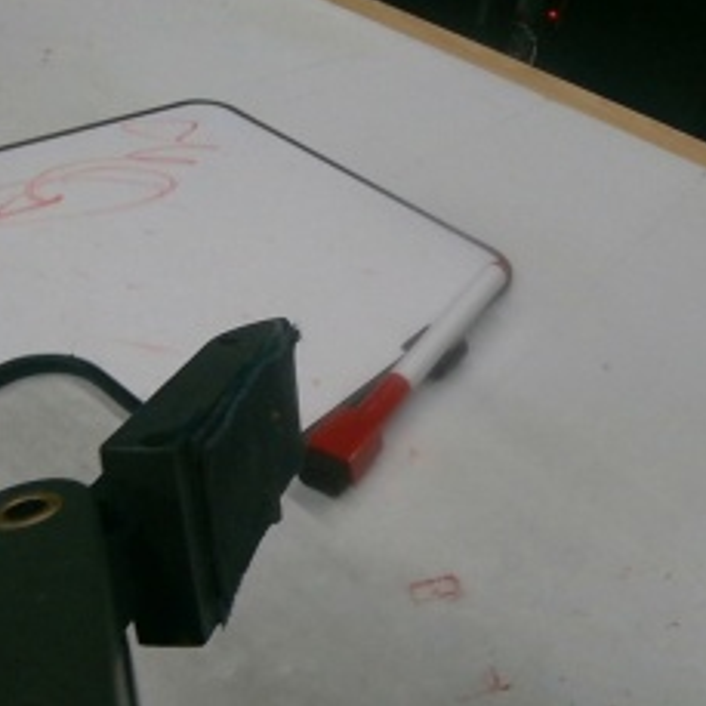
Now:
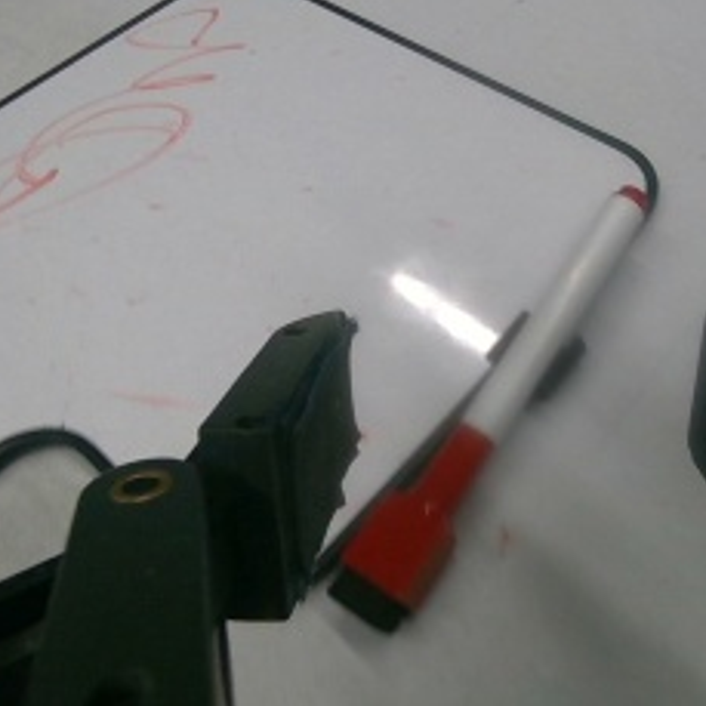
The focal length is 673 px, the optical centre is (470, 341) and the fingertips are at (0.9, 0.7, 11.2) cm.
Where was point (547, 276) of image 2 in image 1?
[441, 307]
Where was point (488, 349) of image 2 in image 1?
[402, 343]
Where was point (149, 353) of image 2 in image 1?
[147, 318]
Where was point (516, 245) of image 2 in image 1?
[420, 289]
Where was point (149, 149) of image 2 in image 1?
[142, 196]
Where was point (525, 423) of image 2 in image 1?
[423, 391]
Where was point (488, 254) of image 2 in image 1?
[400, 292]
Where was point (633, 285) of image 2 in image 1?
[497, 322]
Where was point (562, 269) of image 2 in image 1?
[453, 303]
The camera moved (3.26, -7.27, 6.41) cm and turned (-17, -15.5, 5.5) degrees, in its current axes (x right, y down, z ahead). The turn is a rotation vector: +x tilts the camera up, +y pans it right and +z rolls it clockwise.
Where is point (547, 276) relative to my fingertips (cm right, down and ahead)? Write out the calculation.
Match in image 1: (441, 307)
Lens distortion: small
Corrected for the turn = (441, 307) rotated by (17, 15.5, -5.5) degrees = (617, 87)
Parallax in y = 87 - 276 = -189 px
Pixels from centre = 87 - 341 = -254 px
Depth = (focal length * move down - pixels from centre * move ahead) / parallax = (673 * (-7.27) - (-254) * 6.41) / (-189) = (-4892.71 - (-1628.14)) / (-189) = -3264.57 / (-189) = 17.3 cm
Right of the camera = (x - centre x) * depth / focal length = (547 - 470) * 17.3 / 673 = 2.0 cm
Down from the camera = (y - centre y) * depth / focal length = (276 - 341) * 17.3 / 673 = -1.7 cm
Offset = (right, down, depth) - fingertips = (2.0, -1.7, 17.3) - (0.9, 0.7, 11.2) = (1.1, -2.4, 6.1) cm
Between the fingers? no
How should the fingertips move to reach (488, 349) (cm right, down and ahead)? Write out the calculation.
Match in image 1: (402, 343)
Lens distortion: small
Corrected for the turn = (402, 343) rotated by (17, 15.5, -5.5) degrees = (578, 133)
Parallax in y = 133 - 349 = -216 px
Pixels from centre = 133 - 341 = -208 px
Depth = (focal length * move down - pixels from centre * move ahead) / parallax = (673 * (-7.27) - (-208) * 6.41) / (-216) = (-4892.71 - (-1333.28)) / (-216) = -3559.43 / (-216) = 16.5 cm
Right of the camera = (x - centre x) * depth / focal length = (488 - 470) * 16.5 / 673 = 0.4 cm
Down from the camera = (y - centre y) * depth / focal length = (349 - 341) * 16.5 / 673 = 0.2 cm
Offset = (right, down, depth) - fingertips = (0.4, 0.2, 16.5) - (0.9, 0.7, 11.2) = (-0.5, -0.5, 5.3) cm
Between the fingers? no
